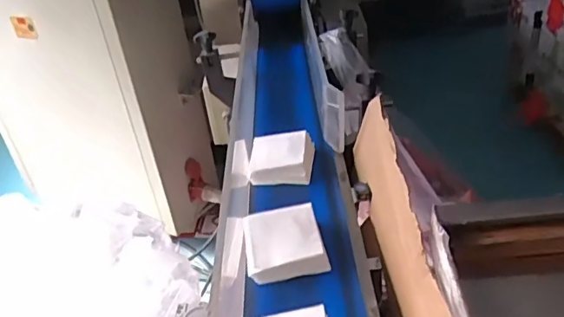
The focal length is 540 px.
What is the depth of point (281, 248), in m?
0.670
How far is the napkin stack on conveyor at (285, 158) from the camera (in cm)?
85.4
